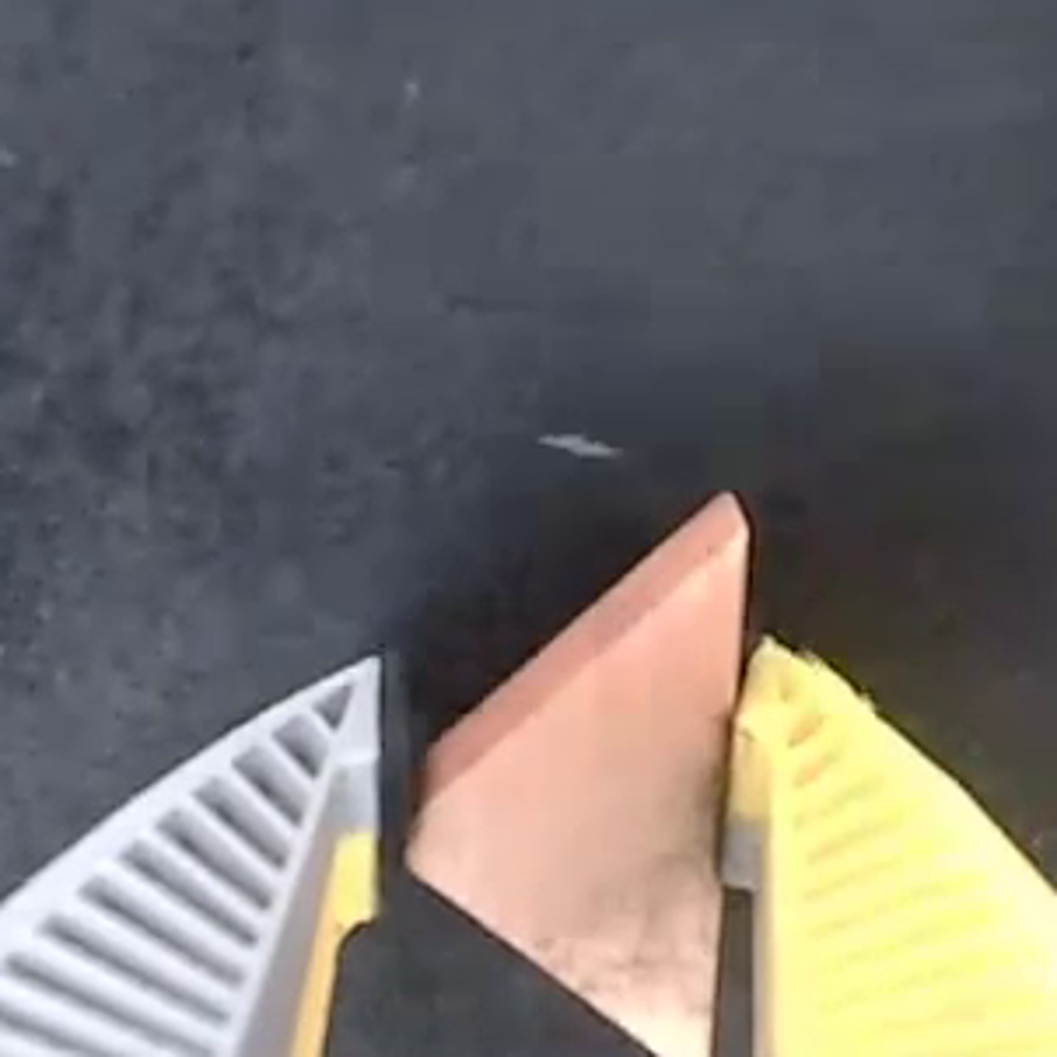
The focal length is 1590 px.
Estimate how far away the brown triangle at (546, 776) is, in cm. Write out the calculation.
Actual span: about 2.3 cm
Opposite edges: (424, 767), (724, 790)
Apparent span = sqrt((724 - 424)^2 + (790 - 767)^2) = 301 px
Distance = focal length * actual span / apparent span = 1590 * 2.3 / 301 = 12.1 cm
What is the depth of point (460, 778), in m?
0.116
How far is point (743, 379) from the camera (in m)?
0.115
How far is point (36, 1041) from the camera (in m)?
0.087
